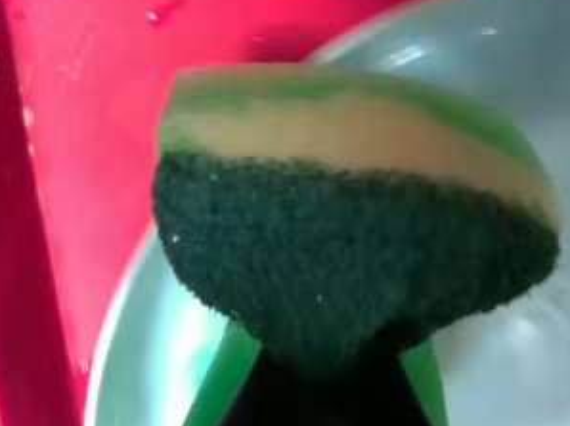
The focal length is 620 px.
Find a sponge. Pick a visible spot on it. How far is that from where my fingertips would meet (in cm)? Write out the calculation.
Where the fingertips would meet: at (324, 355), depth ≈ 9.5 cm
Sponge: at (356, 207), depth ≈ 7.5 cm
Forward = object depth − fingertip depth = 7.5 − 9.5 = -2.0 cm
Right of the fingertips ≈ 0.4 cm
Down from the fingertips ≈ -2.5 cm
Straight-line distance = √(forward² + right² + down²) = √((-2.0)² + 0.4² + (-2.5)²) = 3.2 cm
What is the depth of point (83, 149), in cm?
11.7
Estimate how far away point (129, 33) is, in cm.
11.3
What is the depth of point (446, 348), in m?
0.144
